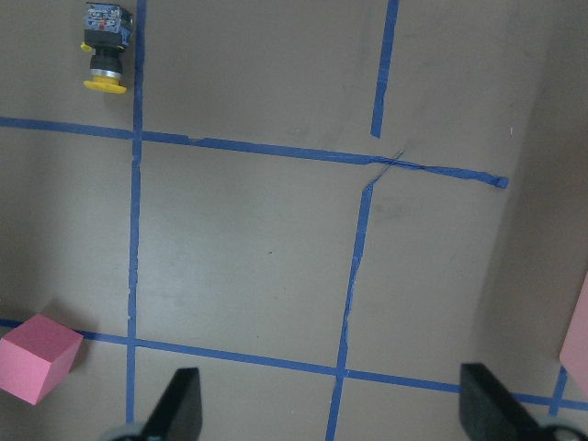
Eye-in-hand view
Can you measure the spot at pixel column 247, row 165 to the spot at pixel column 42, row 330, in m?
0.297 meters

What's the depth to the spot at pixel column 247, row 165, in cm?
44.1 centimeters

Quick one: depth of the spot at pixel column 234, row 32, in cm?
41.5 centimeters

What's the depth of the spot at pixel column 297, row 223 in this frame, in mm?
450 millimeters

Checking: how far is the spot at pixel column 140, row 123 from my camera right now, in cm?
44.3 centimeters

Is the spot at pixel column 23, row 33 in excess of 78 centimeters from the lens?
no

